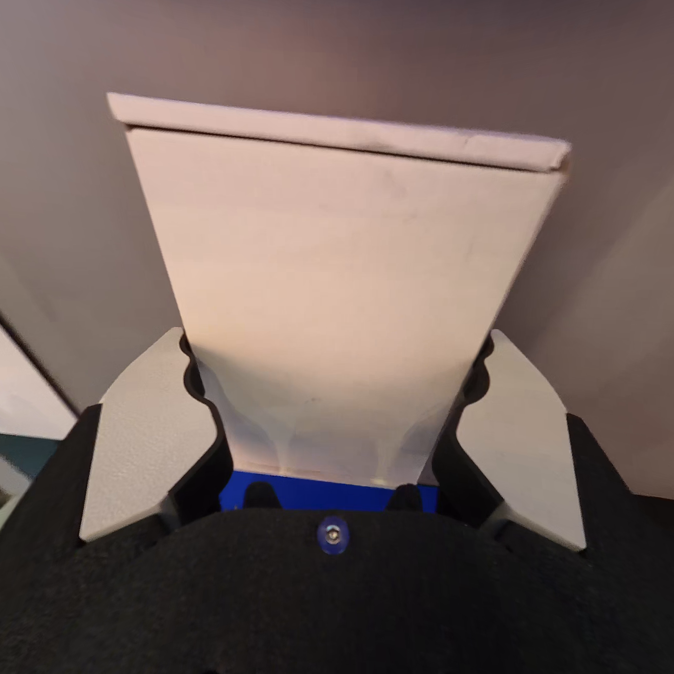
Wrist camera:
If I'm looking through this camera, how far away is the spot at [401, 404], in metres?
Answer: 0.116 m
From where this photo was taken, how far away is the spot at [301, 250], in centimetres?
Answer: 8.1 cm
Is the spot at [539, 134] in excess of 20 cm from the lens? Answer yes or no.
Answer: No
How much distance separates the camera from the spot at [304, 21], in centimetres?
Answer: 9.2 cm
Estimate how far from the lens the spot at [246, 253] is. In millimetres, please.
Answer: 83 mm
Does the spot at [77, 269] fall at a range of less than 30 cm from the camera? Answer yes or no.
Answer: Yes
